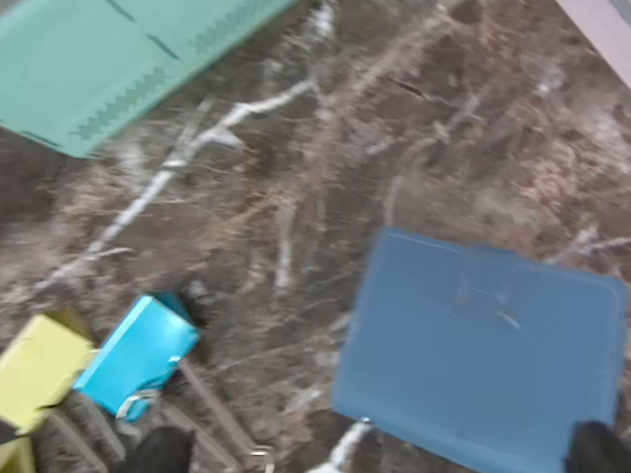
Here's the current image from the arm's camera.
> Find the depth of the point at 174,362.
1: 25.3 cm
2: 49.4 cm
1
> how far between the point at 179,188 and the point at 445,131
1: 10.0 cm
2: 14.6 cm
3: 21.3 cm
4: 31.0 cm
2
> Is the point at 356,156 at a shallower depth than the point at 476,457?
1: Yes
2: No
2
> Give me the range from the camera to the point at 86,156.
1: 30.3 cm
2: 21.2 cm
1
